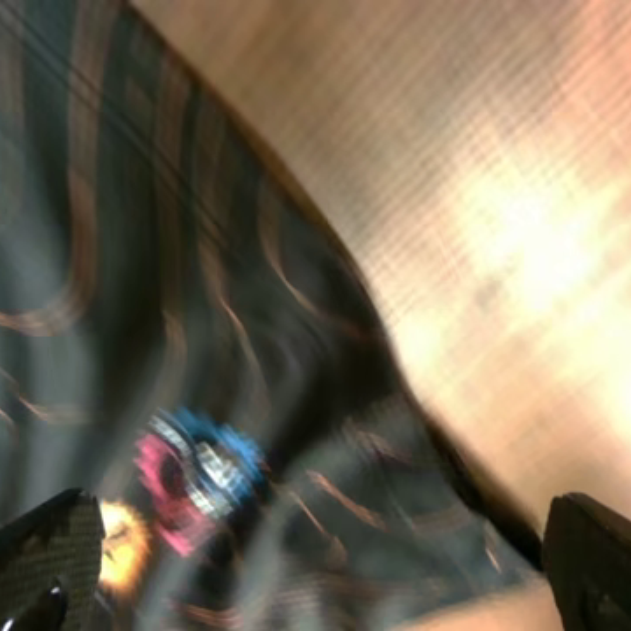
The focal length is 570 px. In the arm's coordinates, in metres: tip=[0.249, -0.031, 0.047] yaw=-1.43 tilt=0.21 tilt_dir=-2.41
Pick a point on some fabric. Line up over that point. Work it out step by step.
Fabric: at (72, 314)
Spot straight below the gripper: (297, 327)
Offset right in the image ~ -0.053 m
Offset up in the image ~ 0.006 m
Image right, in the arm's axes = (cos(yaw), sin(yaw)) = (cos(-1.43), sin(-1.43)) = (0.140, -0.990)
Image up, in the arm's axes = (-sin(yaw), cos(yaw)) = (0.990, 0.140)
Move = offset right * image right + offset up * image up = -0.053 * (0.140, -0.990) + 0.006 * (0.990, 0.140) = (-0.001, 0.053) m
New position = tip + move = (0.249, -0.031) + (-0.001, 0.053) = (0.248, 0.022) m
Length of the move = sqrt((-0.001)**2 + 0.053**2) = 0.053 m
Lined up before moving (within 0.02 m)? 0.053 >= 0.02, so no
